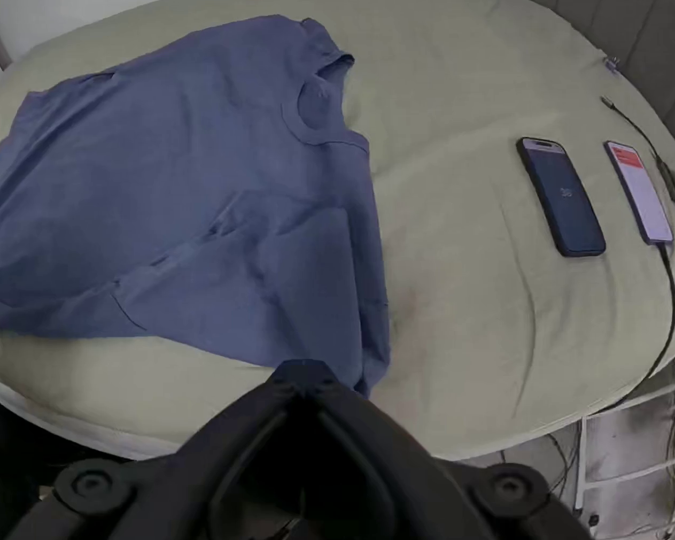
(1) What depth does the camera see the point at (347, 203) at?
Solution: 24.0 cm.
(2) Depth estimate for the point at (310, 42), please.
Solution: 34.4 cm.
(3) Which has the lower depth value, the point at (164, 46) or the point at (242, 162)?
Solution: The point at (242, 162).
